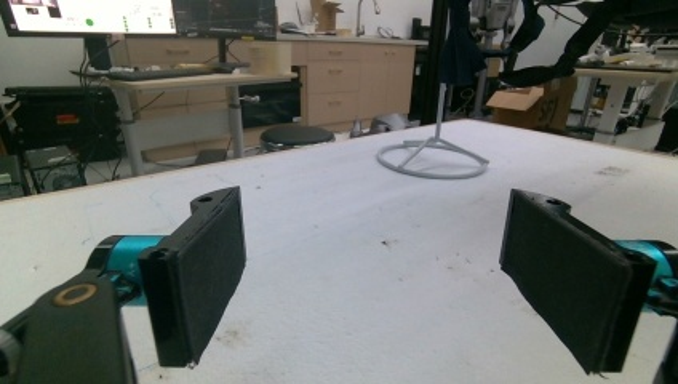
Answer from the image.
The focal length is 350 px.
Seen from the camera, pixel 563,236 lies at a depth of 75 millimeters.
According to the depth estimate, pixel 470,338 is 174 millimeters from the camera.
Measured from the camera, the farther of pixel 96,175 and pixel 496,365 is pixel 96,175.
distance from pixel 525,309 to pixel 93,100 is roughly 2638 millimeters
